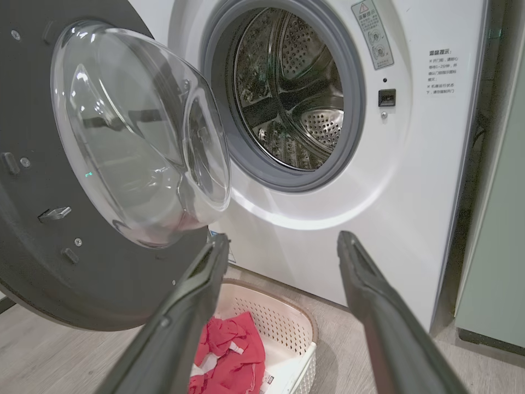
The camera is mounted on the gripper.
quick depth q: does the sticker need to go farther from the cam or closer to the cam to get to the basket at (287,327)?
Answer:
Farther.
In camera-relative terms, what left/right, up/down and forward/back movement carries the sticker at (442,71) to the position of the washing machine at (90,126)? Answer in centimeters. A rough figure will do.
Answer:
Left: 35 centimeters, then down: 8 centimeters, then back: 6 centimeters.
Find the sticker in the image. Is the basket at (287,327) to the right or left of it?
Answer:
Left.
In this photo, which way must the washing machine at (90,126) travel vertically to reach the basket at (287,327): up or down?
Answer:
Down.
